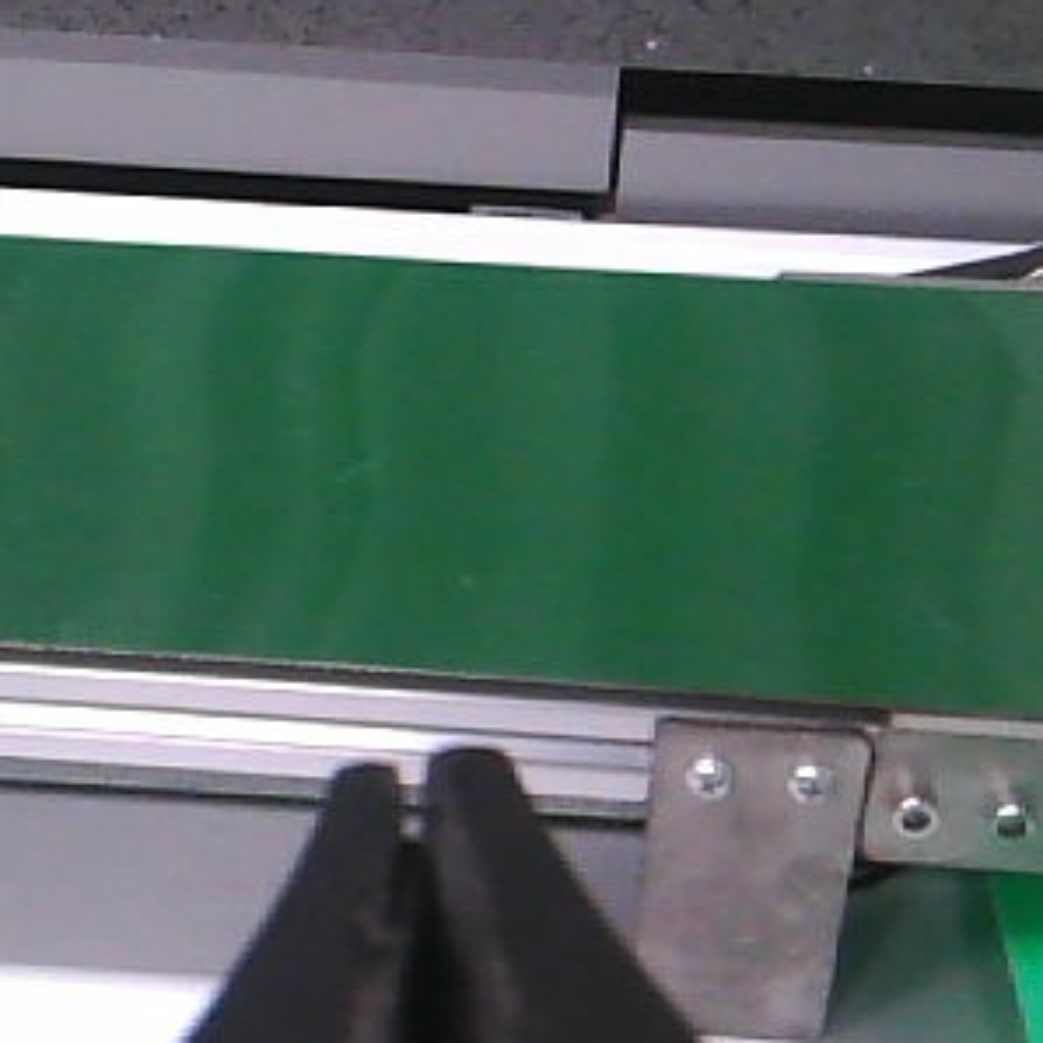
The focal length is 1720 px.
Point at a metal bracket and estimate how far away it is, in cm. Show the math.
Position in the image: (757, 806)
Edge pixels: (647, 867), (845, 885)
Size in pixels = sqrt((845 - 647)^2 + (885 - 867)^2) = 199 px
Physical size ≈ 3.2 cm
Depth = focal length * physical size / size in pixels = 1720 * 3.2 / 199 = 27.7 cm
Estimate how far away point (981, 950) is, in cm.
31.8
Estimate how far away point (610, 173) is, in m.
0.585
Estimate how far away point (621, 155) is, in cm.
58.0
